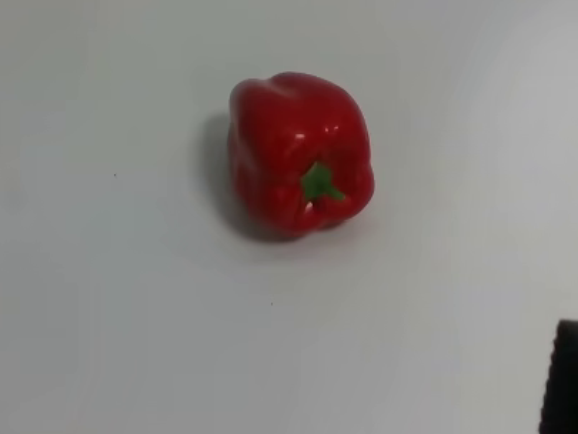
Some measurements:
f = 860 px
Ignoring sideways offset, the red bell pepper seen at (300, 167) is ahead of the fingertips along the tool axis by 30.4 cm.
Taken left-right from the claw, the red bell pepper seen at (300, 167) is located 2.5 cm right.
